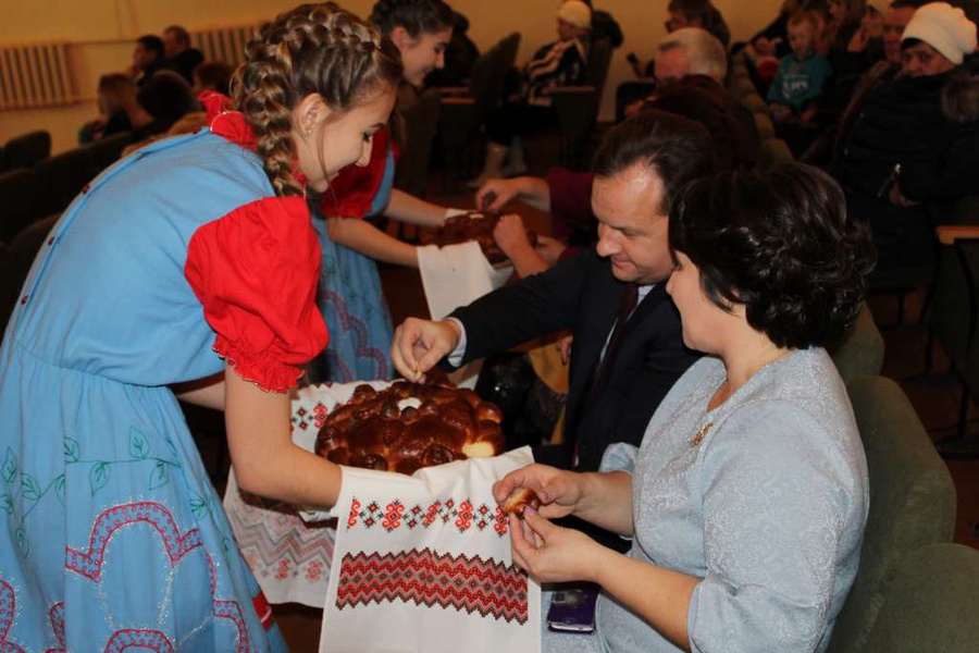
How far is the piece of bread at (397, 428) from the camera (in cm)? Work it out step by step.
Opposite edges: (318, 428), (503, 434)
Real size ≈ 33.9 cm
Size in the image = √((503 − 318)² + (434 − 428)²) = 185 px
Focal length ≈ 1040 px
Distance = focal length × real size ÷ size in the image = 1040 × 33.9 ÷ 185 = 190.6 cm
